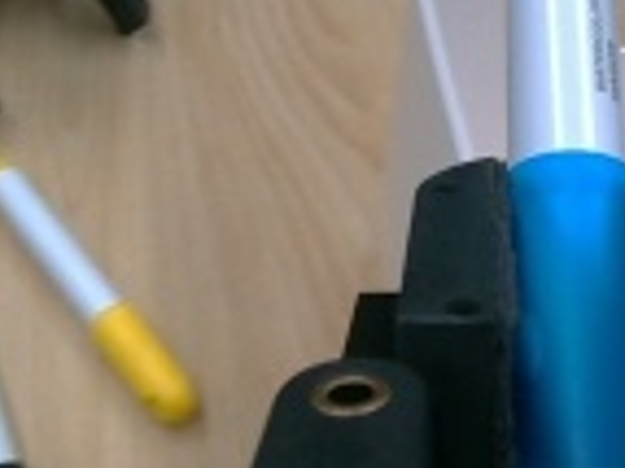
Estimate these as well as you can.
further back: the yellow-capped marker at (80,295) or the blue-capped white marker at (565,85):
yellow-capped marker
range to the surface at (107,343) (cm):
34.1
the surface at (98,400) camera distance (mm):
341
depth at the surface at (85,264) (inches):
14.2
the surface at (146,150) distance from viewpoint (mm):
418
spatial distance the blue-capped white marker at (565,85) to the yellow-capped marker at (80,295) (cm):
27.1
